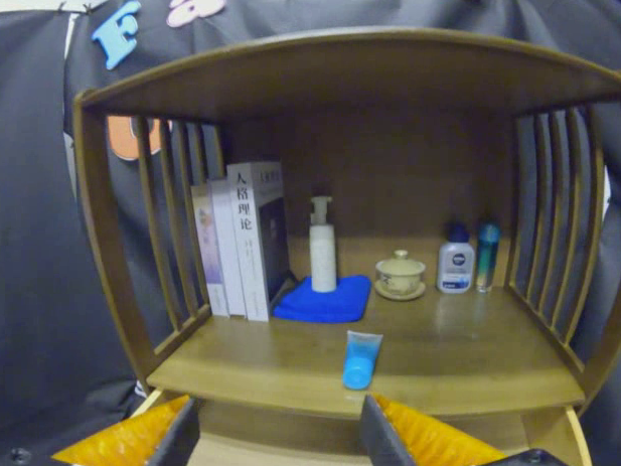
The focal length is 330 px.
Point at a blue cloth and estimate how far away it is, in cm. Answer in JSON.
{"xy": [307, 306], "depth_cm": 49.9}
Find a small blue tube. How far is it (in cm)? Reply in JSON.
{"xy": [361, 341], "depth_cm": 35.5}
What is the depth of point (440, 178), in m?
0.491
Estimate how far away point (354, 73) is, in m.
0.292
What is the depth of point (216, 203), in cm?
44.7
